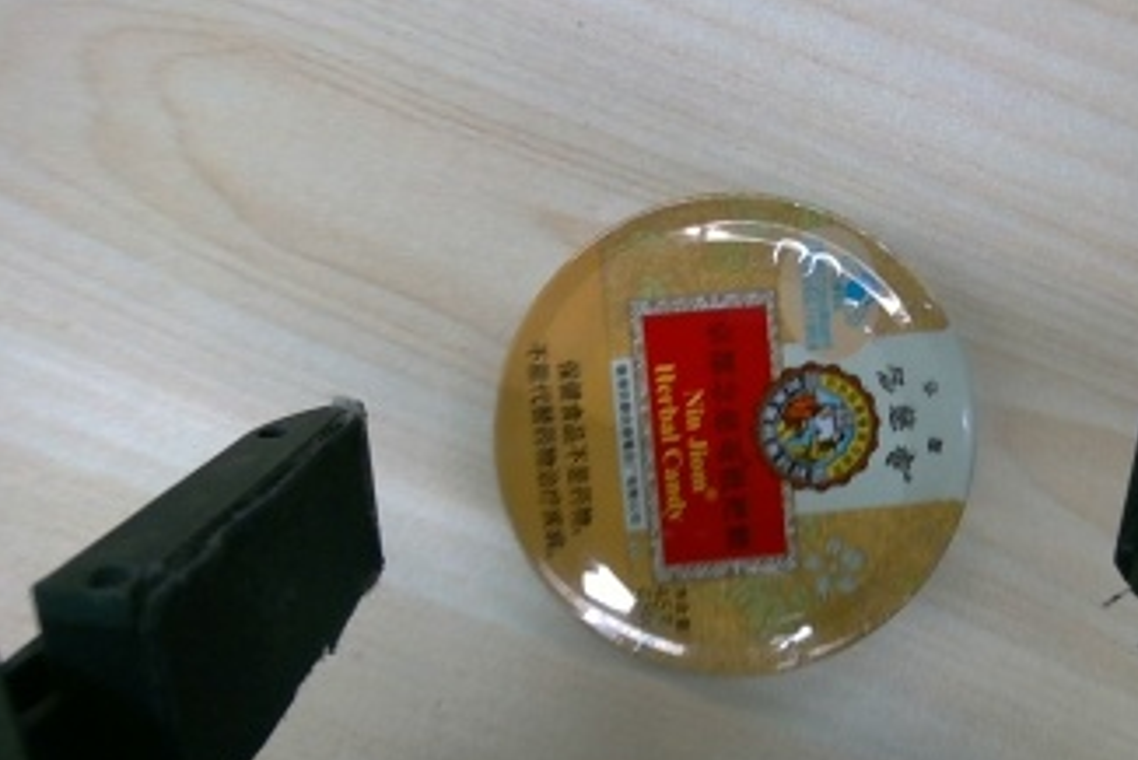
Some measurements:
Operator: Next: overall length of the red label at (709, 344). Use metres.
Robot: 0.037
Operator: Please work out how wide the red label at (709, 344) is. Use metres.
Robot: 0.015
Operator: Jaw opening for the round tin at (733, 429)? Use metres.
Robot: 0.068
